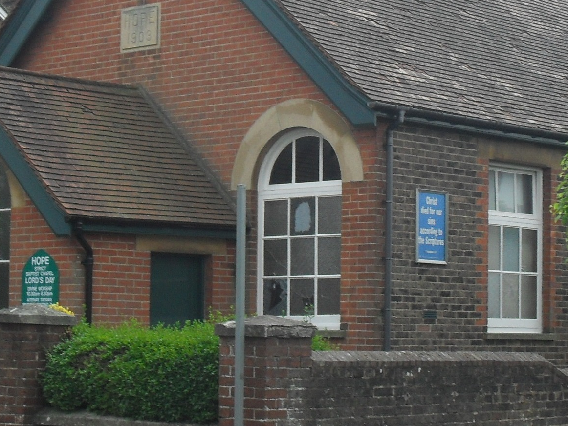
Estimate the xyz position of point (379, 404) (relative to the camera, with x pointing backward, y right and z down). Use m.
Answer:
(-12.06, 0.82, 1.64)

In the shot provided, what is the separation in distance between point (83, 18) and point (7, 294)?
4.61m

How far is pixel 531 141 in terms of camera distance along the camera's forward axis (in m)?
18.0

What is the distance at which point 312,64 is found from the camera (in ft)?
55.0

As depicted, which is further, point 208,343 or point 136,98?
point 136,98

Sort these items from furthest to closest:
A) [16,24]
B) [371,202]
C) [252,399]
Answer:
[16,24] → [371,202] → [252,399]

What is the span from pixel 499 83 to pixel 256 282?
164 inches

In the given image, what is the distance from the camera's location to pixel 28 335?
44.6ft

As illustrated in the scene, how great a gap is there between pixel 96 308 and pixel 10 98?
9.41 feet

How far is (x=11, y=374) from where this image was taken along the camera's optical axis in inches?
533

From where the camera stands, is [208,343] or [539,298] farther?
[539,298]

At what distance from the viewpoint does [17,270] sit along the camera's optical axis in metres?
16.9

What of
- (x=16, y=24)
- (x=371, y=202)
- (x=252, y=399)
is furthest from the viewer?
(x=16, y=24)

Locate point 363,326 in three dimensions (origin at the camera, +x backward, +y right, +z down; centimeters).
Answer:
(-1630, 92, 131)

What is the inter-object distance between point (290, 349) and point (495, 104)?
24.1ft

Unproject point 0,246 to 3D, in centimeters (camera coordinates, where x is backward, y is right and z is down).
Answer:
(-1748, -346, 41)

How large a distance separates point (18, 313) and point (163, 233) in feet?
11.6

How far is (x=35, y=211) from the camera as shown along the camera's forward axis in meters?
16.7

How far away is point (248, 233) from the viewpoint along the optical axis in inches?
700

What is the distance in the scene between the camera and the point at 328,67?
16.6 metres

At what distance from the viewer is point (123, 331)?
13319 mm

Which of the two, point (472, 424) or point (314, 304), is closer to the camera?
point (472, 424)

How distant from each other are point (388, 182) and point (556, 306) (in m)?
3.63
